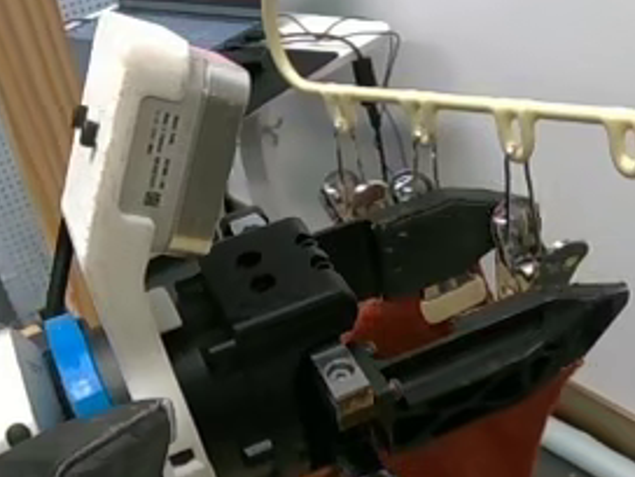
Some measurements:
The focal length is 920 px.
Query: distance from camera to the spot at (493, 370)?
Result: It's 20.5 cm away.
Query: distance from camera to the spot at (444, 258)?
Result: It's 24.2 cm away.
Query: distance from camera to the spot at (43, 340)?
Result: It's 20.9 cm away.
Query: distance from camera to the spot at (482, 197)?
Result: It's 24.3 cm away.
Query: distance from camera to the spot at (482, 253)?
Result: It's 24.5 cm away.
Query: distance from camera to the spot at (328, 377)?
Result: It's 19.2 cm away.
